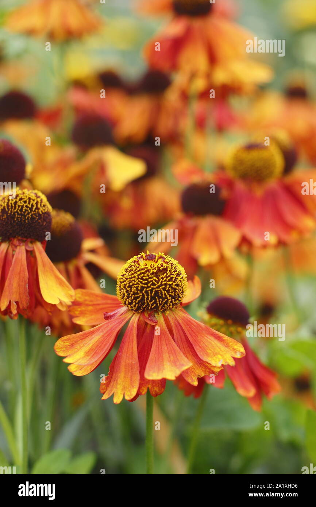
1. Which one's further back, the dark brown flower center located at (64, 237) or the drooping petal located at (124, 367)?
The dark brown flower center
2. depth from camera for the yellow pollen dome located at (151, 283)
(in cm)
Approximately 25.6 cm
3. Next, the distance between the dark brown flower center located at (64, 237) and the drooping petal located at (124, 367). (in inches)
Approximately 2.9 in
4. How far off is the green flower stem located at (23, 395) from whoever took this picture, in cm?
Approximately 26.4 cm
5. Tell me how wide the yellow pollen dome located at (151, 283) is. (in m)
Approximately 0.020 m
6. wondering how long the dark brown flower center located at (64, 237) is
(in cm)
Approximately 1.7 cm
